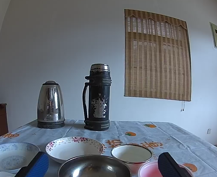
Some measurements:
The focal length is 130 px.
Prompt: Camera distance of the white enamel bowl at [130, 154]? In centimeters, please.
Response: 32.9

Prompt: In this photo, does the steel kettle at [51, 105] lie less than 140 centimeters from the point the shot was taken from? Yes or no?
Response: yes

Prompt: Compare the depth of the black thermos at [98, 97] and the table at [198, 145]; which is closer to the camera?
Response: table

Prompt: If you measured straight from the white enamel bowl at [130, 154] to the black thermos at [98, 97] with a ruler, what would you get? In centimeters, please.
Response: 34.6

